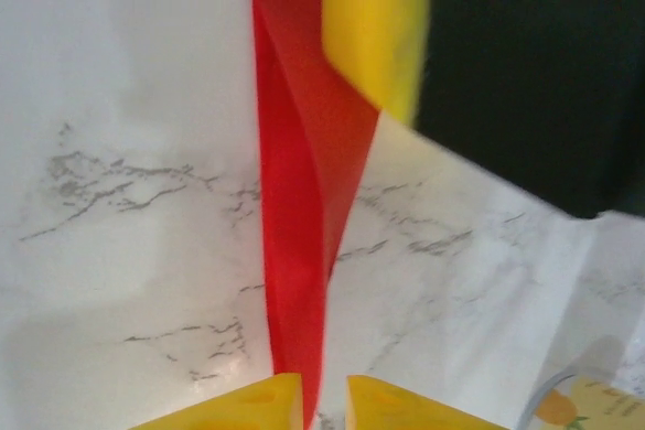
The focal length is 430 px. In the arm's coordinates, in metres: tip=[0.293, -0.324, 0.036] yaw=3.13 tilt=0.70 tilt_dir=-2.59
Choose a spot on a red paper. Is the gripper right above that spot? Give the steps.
Red paper: pixel (315, 124)
Going straight down, the gripper lands at: (274, 363)
Offset right in the picture ≈ 0.010 m
Offset up in the picture ≈ 0.061 m
Picture right, in the arm's axes = (cos(yaw), sin(yaw)) = (cos(3.13), sin(3.13)) = (-1.000, 0.012)
Picture up, in the arm's axes = (-sin(yaw), cos(yaw)) = (-0.012, -1.000)
Move = offset right * picture right + offset up * picture up = 0.010 * (-1.000, 0.012) + 0.061 * (-0.012, -1.000) = (-0.011, -0.061) m
New position = tip + move = (0.293, -0.324) + (-0.011, -0.061) = (0.282, -0.385) m
Length of the move = sqrt((-0.011)^2 + (-0.061)^2) = 0.062 m
Lined up (within 0.02 m)? 0.062 >= 0.02, so no
